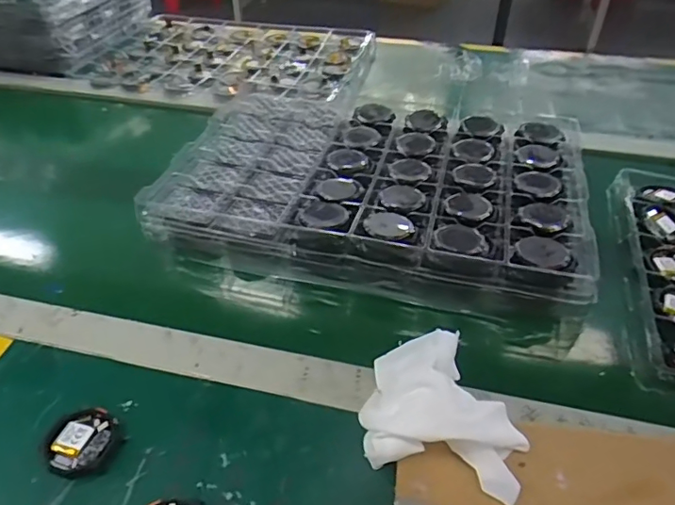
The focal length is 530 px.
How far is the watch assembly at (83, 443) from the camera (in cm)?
38.0
